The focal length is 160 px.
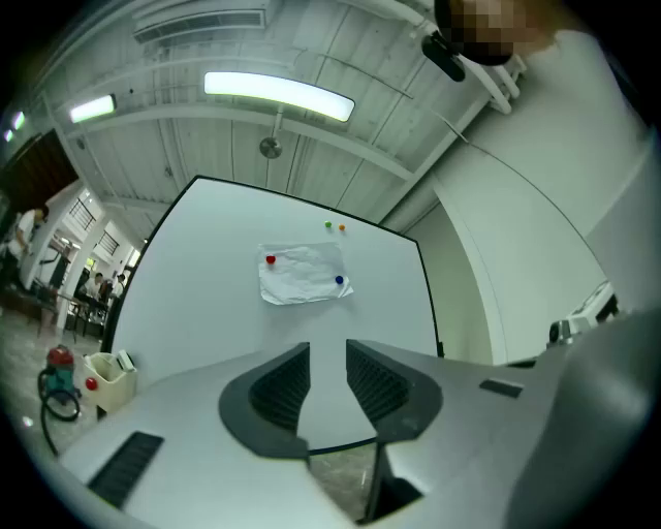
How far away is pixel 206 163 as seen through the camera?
131.5 cm

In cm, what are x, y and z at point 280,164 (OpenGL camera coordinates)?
(-56.6, 112.0, -154.3)

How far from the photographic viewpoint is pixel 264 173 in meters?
1.541

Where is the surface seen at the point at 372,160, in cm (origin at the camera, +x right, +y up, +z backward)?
(41.1, 102.1, -134.8)

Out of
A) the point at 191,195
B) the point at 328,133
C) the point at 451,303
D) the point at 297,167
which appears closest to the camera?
the point at 191,195

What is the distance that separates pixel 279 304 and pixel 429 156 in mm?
1877

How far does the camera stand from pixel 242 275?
44.6 centimetres

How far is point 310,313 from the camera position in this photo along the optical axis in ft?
1.556

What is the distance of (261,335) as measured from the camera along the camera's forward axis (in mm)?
393

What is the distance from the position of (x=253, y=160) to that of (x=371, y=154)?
122.1 centimetres

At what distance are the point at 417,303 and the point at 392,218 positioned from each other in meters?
1.711

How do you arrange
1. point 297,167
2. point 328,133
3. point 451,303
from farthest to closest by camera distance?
1. point 297,167
2. point 451,303
3. point 328,133

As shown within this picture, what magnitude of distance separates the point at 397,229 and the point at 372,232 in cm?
165.2

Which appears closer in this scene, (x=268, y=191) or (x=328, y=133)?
(x=268, y=191)

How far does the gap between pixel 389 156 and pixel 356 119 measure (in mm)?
504

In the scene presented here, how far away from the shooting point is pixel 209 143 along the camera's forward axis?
1.129 m

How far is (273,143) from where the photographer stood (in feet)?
3.382

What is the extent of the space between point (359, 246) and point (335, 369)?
1.614 feet

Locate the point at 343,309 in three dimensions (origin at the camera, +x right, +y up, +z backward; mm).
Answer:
(44, -157, -522)

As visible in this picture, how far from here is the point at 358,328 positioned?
20.11 inches

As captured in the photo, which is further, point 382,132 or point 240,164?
point 240,164

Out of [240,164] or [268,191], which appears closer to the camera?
[268,191]

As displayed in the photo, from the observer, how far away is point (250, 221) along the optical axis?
53.5 centimetres
